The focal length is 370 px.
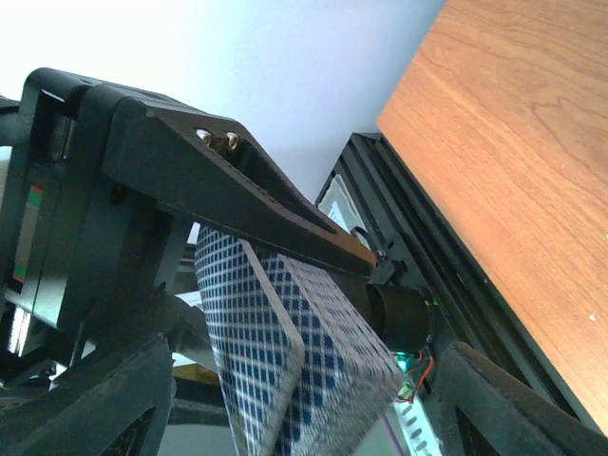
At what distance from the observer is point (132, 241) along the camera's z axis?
4.81 inches

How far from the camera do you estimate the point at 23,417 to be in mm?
58

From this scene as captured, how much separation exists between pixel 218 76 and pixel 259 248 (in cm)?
42.5

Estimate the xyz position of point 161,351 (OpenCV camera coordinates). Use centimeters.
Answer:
(-3.4, 3.0, 8.9)

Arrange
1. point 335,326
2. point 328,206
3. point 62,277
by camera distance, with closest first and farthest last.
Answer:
point 335,326 < point 62,277 < point 328,206

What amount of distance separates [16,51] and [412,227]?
46.8cm

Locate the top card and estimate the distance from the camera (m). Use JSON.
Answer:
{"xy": [242, 324], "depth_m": 0.090}

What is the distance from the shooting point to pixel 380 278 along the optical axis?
422 millimetres

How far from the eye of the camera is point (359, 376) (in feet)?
0.213

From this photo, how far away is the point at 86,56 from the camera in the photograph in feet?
1.372

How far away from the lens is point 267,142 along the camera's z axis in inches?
21.53

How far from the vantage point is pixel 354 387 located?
0.065m

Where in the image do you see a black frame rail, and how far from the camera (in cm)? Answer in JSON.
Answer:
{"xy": [418, 257], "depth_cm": 38.6}

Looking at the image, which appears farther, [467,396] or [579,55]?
[579,55]

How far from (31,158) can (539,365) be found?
0.337 m

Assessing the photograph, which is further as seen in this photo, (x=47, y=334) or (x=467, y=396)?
(x=47, y=334)

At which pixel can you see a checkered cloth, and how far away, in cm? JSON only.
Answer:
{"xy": [351, 371], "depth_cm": 6.5}

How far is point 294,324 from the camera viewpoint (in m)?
0.080

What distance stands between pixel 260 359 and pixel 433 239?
1.123 ft

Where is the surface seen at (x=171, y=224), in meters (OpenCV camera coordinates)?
(-0.050, -0.001, 0.139)
